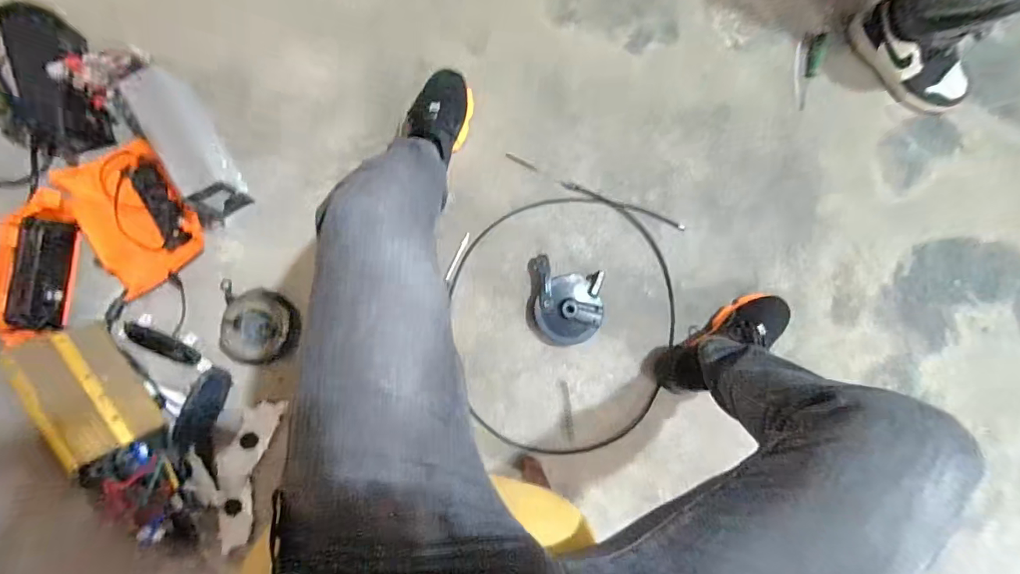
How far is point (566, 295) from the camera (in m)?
0.785
